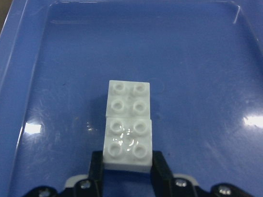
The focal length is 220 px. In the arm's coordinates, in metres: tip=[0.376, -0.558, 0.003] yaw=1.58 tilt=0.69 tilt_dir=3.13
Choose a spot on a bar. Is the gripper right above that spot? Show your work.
Bar: at (128, 122)
Going straight down, the gripper lands at: (127, 166)
Error right in the image ≈ 0.001 m
Error up in the image ≈ 0.023 m
Image right, in the arm's axes = (cos(yaw), sin(yaw)) = (cos(1.58), sin(1.58)) = (-0.009, 1.000)
Image up, in the arm's axes = (-sin(yaw), cos(yaw)) = (-1.000, -0.009)
Move = error right × image right + error up × image up = 0.001 × (-0.009, 1.000) + 0.023 × (-1.000, -0.009) = (-0.023, 0.001) m
New position = tip + move = (0.376, -0.558) + (-0.023, 0.001) = (0.353, -0.557) m
Length of the move = √((-0.023)² + 0.001²) = 0.023 m
Lined up (within 0.02 m)? 0.023 ≥ 0.02, so no
